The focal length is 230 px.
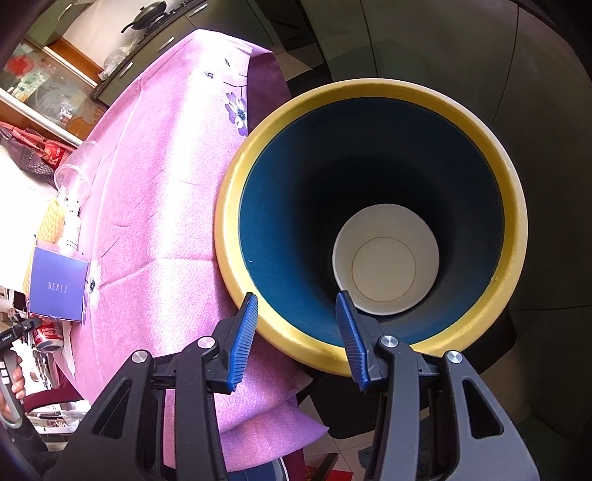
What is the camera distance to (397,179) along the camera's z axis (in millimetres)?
180

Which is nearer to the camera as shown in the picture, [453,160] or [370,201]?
[453,160]

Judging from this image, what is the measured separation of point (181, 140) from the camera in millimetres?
198

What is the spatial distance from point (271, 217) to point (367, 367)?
0.484ft

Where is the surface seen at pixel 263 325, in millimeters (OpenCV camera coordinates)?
(-18, 49, 133)

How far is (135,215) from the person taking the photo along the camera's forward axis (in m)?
0.194

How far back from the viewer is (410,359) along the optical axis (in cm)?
6.1

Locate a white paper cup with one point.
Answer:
(387,261)

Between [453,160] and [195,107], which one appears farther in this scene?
[195,107]

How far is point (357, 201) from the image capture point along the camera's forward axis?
0.203 metres

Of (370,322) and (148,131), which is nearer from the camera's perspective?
(370,322)

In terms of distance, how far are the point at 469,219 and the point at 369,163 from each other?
9.7cm

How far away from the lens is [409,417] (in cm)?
4.1

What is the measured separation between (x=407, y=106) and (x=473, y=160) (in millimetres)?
68

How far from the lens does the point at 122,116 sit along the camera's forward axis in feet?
1.134

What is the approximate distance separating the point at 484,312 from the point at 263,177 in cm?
19.3

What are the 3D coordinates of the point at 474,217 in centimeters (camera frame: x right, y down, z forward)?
(13.7, -2.1, 13.3)

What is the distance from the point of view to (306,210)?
0.662 ft
